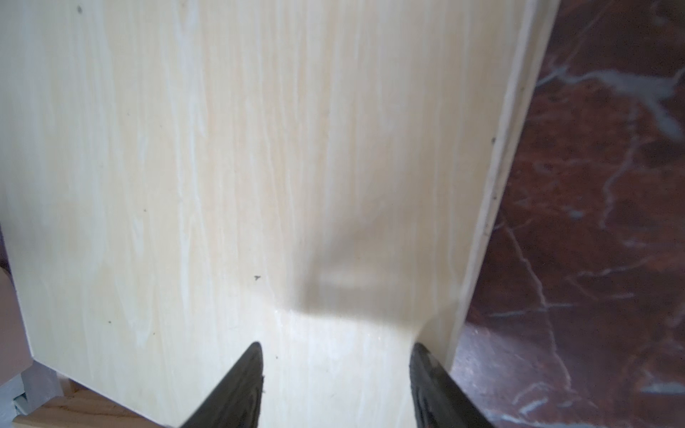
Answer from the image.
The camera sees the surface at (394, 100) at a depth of 3.2 inches.
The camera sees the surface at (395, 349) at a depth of 3.9 inches.
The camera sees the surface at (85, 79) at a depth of 4.7 inches.
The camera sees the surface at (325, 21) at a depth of 3.2 inches.
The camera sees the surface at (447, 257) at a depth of 3.4 inches.
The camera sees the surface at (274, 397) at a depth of 4.9 inches.
